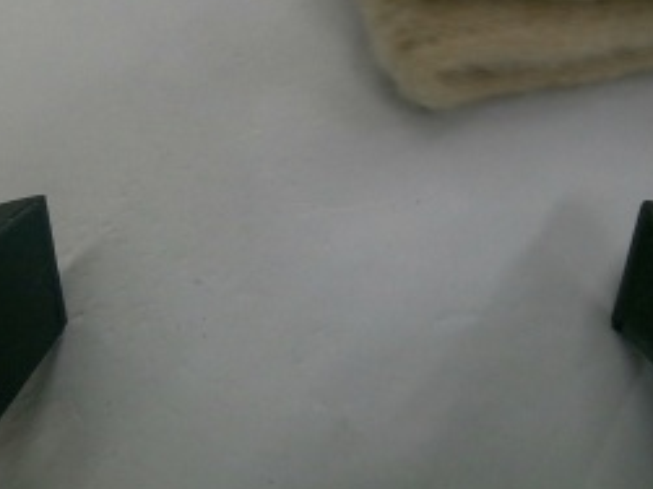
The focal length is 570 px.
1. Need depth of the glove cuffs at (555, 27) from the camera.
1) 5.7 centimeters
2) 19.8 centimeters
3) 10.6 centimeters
3) 10.6 centimeters
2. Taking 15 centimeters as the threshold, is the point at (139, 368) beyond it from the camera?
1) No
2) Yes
1) No
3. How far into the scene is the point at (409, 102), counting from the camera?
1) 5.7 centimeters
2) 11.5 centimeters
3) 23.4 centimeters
2) 11.5 centimeters
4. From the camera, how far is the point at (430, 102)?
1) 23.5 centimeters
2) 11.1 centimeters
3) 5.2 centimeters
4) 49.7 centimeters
2) 11.1 centimeters
